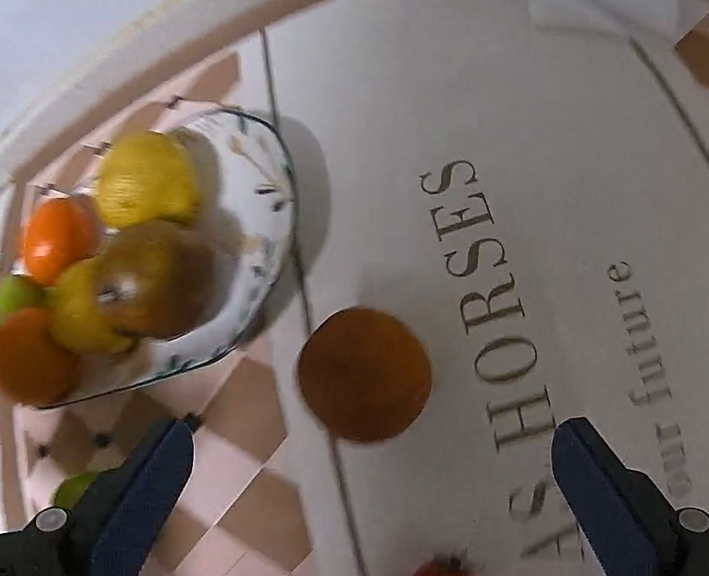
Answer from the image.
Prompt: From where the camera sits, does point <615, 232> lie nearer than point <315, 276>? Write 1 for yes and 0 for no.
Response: 1

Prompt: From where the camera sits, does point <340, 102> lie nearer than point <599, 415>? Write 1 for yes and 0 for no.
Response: 0

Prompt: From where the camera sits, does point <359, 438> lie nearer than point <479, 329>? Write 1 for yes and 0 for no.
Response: 1

